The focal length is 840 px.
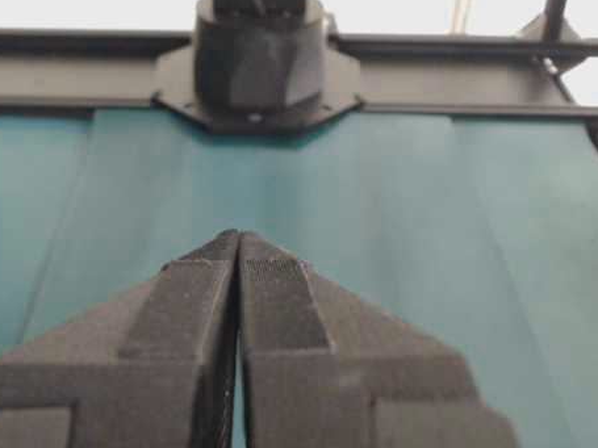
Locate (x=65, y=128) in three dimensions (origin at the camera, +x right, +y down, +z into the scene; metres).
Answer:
(-0.218, -0.090, 0.772)

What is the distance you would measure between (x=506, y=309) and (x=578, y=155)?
0.863 feet

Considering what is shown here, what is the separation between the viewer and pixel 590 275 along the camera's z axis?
0.61m

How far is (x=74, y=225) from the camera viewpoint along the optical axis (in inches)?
24.32

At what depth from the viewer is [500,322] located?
1.790 feet

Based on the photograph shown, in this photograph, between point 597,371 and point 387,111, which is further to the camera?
point 387,111

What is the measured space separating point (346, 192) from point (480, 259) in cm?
12.7

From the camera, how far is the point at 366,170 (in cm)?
70.7

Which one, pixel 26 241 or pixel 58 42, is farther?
pixel 58 42

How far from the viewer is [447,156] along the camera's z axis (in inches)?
28.75

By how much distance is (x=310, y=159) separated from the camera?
72.1cm

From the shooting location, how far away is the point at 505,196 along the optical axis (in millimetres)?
698

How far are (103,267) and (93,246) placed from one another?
2.7 cm

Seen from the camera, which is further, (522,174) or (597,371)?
(522,174)

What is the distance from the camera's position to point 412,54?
93.1 cm

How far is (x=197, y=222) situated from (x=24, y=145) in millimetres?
216

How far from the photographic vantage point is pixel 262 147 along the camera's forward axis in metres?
0.73

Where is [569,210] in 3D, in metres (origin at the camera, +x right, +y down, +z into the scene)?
(0.217, -0.011, 0.682)

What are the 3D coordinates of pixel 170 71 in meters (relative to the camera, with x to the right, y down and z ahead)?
(-0.128, -0.152, 0.827)

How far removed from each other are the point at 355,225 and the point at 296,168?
3.85 inches

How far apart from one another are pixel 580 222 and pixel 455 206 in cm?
9.9
